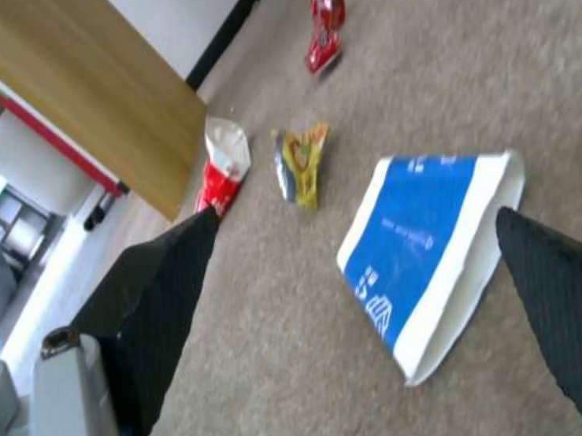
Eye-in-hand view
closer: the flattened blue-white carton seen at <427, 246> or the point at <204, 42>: The flattened blue-white carton seen at <427, 246>
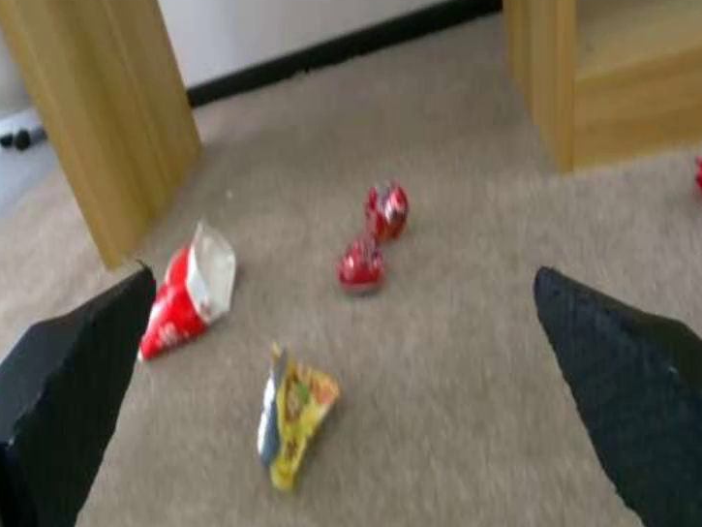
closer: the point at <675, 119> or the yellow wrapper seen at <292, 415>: The yellow wrapper seen at <292, 415>
